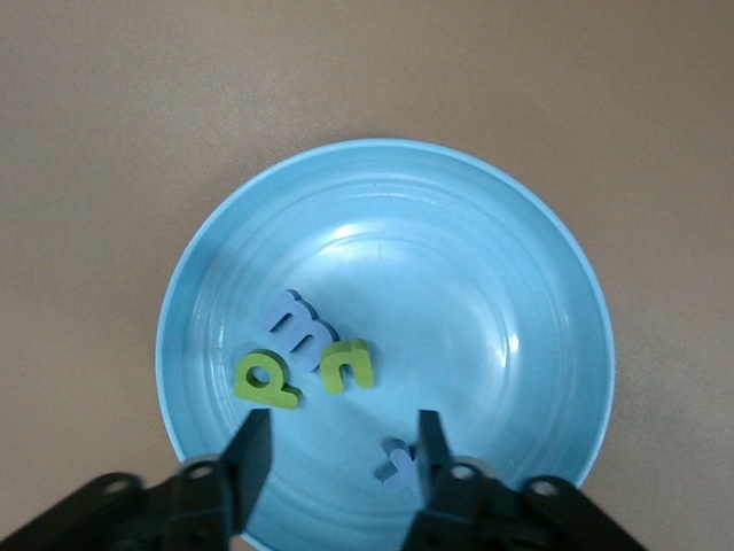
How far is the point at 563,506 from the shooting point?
10.0cm

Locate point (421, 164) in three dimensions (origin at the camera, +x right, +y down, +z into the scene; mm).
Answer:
(22, -49, 190)

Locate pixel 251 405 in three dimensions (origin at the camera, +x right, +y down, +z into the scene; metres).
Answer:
(-0.059, 0.062, 0.220)

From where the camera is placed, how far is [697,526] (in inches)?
8.57

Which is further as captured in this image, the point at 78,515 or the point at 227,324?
the point at 227,324

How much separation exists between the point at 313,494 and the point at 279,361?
0.229 feet

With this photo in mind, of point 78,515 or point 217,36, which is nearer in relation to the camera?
point 78,515

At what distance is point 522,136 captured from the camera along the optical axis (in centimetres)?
20.4

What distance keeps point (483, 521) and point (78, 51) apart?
0.259m

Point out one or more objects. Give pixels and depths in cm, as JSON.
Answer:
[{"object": "blue plate", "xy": [482, 287], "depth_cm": 20.6}, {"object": "small blue letter", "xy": [396, 466], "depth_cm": 21.4}]

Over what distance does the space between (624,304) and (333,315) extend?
0.138m

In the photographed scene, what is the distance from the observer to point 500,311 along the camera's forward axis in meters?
0.206

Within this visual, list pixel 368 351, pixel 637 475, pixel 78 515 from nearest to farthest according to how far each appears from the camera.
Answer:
pixel 78 515, pixel 368 351, pixel 637 475

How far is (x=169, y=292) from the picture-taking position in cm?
19.6

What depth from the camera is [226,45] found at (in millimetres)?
208

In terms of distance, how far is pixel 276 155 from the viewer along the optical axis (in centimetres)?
21.1

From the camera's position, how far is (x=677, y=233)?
204mm

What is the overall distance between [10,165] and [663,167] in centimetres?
31.3
